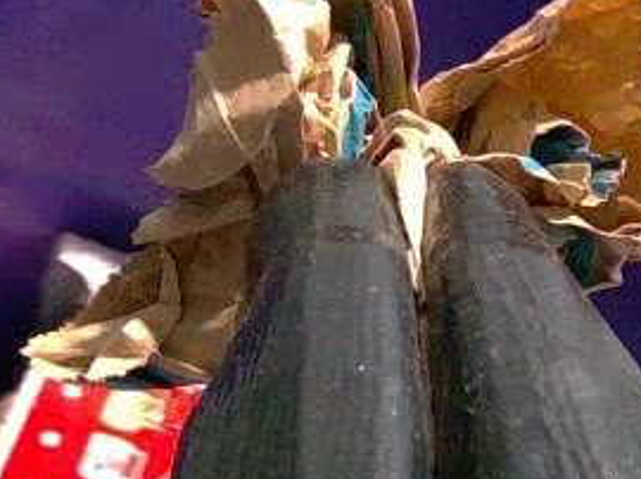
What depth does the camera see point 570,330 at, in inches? Maybe 2.7 inches.
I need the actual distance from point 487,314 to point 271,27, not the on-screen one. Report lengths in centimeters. Roughly 5.8 centimeters in a straight line.
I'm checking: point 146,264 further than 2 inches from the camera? Yes.
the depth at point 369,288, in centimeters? 7.0 centimeters, roughly.
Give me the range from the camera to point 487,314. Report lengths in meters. Close to 0.068 meters.
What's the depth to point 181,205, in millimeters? It's about 129 millimeters away.
